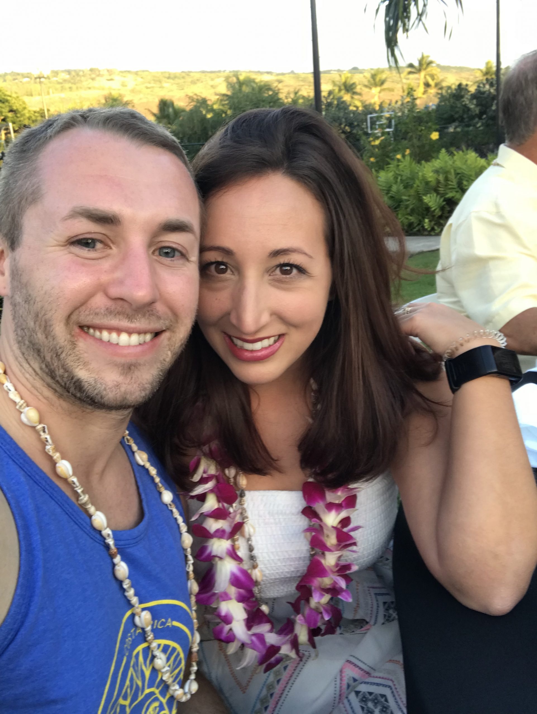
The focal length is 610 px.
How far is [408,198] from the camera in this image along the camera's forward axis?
39.7 feet

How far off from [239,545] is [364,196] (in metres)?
1.27

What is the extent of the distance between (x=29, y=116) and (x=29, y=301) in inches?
1509

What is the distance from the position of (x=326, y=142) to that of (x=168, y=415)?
42.4 inches

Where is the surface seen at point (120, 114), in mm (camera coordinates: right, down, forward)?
(-404, -665, 1665)

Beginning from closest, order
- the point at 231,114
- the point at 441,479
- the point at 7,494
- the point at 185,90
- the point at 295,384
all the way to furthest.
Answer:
the point at 7,494, the point at 441,479, the point at 295,384, the point at 231,114, the point at 185,90

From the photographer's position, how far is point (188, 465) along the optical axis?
6.79 ft

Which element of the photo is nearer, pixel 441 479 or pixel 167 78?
pixel 441 479

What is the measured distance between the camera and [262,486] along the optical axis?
7.11 feet

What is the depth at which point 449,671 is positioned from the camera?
143 centimetres

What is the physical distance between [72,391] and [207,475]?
74 centimetres

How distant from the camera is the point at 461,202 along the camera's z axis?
3363mm

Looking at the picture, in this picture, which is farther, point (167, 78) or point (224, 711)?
point (167, 78)

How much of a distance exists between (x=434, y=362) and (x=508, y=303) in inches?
42.8

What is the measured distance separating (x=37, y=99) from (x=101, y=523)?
62674 mm

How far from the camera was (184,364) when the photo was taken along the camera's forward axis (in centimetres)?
223

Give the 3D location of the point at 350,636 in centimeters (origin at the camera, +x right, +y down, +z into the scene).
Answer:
(28, 93, 203)

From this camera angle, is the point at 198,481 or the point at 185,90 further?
the point at 185,90

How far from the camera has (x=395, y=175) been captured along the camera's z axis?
42.3 ft

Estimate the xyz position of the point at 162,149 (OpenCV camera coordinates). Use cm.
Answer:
(-29, -57, 168)

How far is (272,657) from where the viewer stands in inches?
78.1

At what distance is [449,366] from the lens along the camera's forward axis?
6.57 feet

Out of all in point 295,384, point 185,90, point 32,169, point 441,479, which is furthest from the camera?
point 185,90
